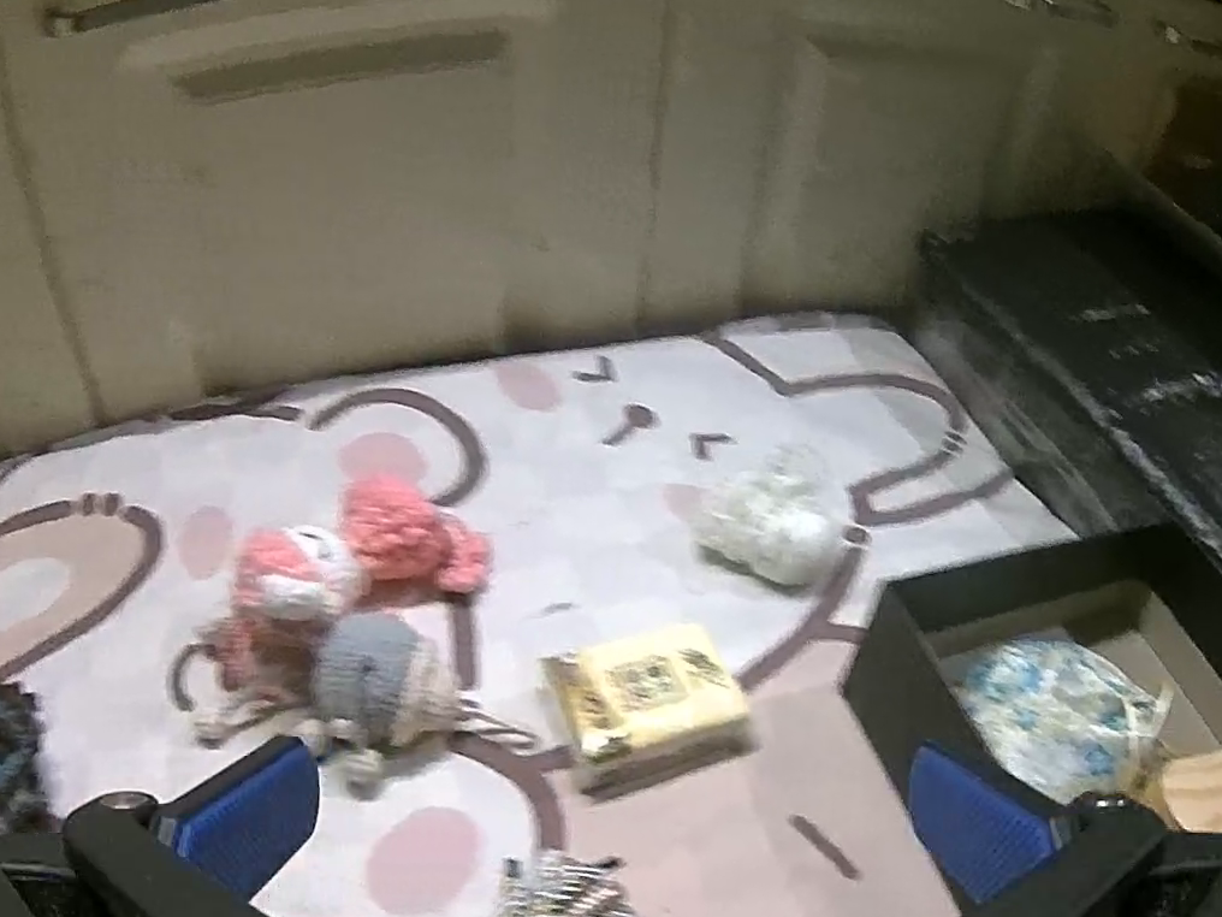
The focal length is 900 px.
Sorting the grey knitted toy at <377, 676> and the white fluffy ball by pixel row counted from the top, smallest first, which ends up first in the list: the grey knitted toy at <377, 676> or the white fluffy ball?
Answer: The white fluffy ball.
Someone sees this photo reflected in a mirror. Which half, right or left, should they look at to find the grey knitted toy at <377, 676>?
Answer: Right.
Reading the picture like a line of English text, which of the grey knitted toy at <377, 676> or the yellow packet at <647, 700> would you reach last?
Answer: The yellow packet.
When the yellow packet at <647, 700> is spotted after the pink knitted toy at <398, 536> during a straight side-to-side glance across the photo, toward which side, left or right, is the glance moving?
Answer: Right.
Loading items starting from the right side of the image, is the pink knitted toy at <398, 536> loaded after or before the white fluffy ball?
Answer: After.
